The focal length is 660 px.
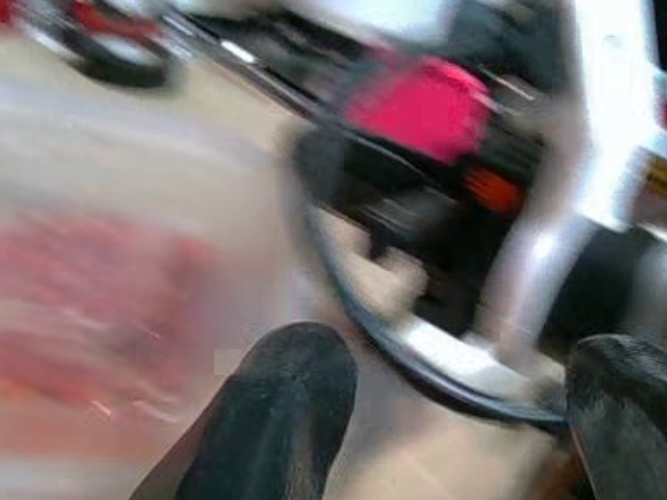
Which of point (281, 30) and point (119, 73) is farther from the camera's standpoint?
point (281, 30)

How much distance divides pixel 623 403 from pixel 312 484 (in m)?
0.039

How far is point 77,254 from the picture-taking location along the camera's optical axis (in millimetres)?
255

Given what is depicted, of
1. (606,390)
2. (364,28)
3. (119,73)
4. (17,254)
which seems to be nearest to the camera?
(606,390)

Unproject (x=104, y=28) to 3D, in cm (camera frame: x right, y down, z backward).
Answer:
(-16.7, -16.2, -51.2)

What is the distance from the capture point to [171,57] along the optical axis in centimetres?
51.0

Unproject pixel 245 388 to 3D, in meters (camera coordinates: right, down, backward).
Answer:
(-0.010, 0.016, -0.075)

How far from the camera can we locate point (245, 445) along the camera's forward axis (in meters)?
0.065

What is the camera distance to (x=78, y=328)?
230 millimetres

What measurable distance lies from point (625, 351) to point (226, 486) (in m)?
0.055

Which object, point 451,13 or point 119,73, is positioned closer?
point 119,73

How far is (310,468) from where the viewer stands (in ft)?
0.248

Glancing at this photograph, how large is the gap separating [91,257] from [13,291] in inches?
1.18

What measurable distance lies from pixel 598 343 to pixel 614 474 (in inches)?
0.77

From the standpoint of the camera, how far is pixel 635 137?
0.155 m

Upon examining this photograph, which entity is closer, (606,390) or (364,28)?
(606,390)

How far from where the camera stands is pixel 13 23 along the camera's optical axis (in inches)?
18.46

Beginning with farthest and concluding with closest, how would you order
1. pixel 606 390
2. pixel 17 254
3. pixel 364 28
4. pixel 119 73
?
pixel 364 28 → pixel 119 73 → pixel 17 254 → pixel 606 390

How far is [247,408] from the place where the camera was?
71mm

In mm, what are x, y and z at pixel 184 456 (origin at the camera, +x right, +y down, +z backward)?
(-15, 21, -66)

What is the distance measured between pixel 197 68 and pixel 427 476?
0.384 meters

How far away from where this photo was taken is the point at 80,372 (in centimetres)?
21.5

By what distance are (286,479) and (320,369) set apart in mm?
21
